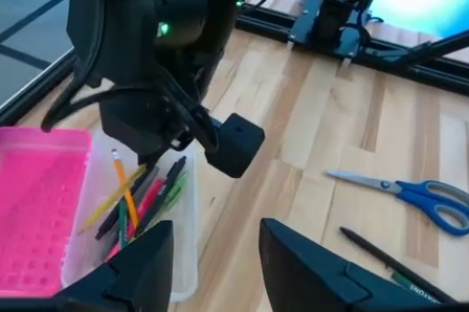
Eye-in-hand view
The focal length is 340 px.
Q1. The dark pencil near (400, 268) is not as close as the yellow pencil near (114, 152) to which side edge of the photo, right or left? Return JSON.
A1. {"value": "left"}

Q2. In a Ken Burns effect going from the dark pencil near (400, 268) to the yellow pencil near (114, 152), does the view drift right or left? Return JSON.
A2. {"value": "left"}

